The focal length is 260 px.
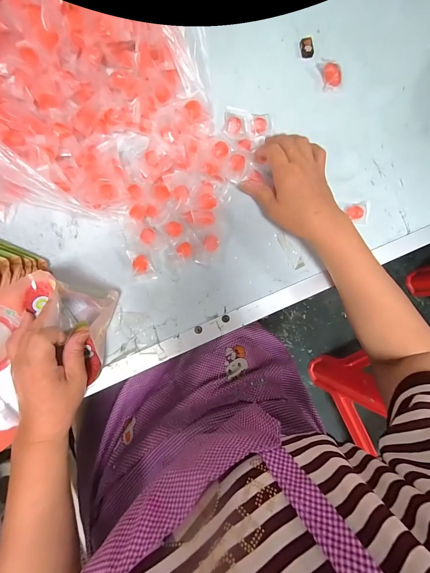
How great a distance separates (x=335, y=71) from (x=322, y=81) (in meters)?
0.019

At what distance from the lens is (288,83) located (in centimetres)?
40.0

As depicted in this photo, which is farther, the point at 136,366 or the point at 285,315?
the point at 285,315

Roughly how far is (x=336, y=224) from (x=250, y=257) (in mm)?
114

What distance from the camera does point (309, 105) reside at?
0.394 m

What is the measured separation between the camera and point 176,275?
356mm

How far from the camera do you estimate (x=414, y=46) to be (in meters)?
0.423

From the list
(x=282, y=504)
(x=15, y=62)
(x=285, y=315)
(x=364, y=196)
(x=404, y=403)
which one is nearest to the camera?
(x=282, y=504)

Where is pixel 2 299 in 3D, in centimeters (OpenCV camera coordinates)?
(-24.6, 1.5, 30.5)

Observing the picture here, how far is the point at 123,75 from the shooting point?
0.337 meters

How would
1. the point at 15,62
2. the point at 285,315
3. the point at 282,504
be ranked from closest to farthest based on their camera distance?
the point at 282,504 → the point at 15,62 → the point at 285,315

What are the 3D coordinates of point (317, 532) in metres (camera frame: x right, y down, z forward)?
(0.069, 0.165, 0.177)

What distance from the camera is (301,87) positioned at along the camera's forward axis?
1.306 feet

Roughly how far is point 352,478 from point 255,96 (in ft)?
1.558

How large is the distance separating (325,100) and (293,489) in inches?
19.17

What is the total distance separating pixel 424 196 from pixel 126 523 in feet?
1.781

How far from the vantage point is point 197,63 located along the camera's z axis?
0.322 metres

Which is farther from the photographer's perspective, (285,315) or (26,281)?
(285,315)

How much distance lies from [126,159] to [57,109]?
0.097 metres

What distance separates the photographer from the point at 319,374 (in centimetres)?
98.9

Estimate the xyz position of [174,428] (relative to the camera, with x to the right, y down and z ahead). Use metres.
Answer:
(-0.052, 0.185, 0.343)

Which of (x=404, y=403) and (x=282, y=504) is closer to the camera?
(x=282, y=504)

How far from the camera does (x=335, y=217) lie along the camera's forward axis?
12.34 inches
